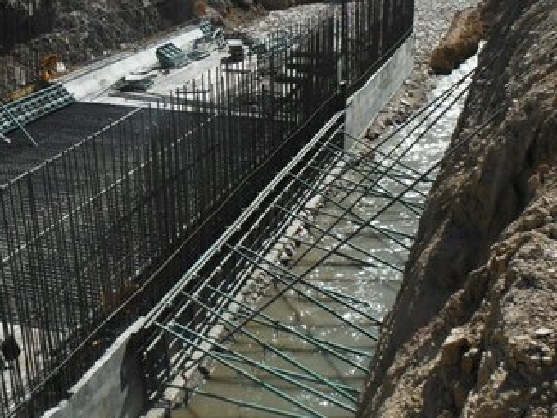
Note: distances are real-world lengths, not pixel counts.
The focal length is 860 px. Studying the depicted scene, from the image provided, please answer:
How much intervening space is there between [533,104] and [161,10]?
54.8 feet

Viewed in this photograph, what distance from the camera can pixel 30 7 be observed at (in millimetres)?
19310

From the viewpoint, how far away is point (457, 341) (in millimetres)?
6015

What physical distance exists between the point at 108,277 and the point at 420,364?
13.5 ft

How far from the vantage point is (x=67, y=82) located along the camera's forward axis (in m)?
18.1

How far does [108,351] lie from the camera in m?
9.24

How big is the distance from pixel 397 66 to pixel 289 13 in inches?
337

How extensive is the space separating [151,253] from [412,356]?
4.38m

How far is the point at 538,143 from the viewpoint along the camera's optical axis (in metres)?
8.74

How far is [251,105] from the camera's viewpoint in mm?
13377

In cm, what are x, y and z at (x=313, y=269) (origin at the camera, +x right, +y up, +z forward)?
(51, -88, 1253)

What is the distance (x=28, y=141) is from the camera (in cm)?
1496

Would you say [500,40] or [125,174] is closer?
[125,174]

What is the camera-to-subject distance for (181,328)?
1043 cm

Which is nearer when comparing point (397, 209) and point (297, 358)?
point (297, 358)

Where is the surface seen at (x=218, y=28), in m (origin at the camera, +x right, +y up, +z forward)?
(-1.66, 4.99, 23.90)

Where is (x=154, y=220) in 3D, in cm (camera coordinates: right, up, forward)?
(-153, -14, 1059)

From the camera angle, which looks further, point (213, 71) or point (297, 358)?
point (213, 71)

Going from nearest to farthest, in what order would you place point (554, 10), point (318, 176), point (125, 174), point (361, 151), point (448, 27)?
point (125, 174)
point (554, 10)
point (318, 176)
point (361, 151)
point (448, 27)

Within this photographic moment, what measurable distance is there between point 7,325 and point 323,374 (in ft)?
14.3

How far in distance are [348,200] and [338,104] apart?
271cm

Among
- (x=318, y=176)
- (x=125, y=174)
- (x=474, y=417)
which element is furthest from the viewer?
(x=318, y=176)

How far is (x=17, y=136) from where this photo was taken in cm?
1523
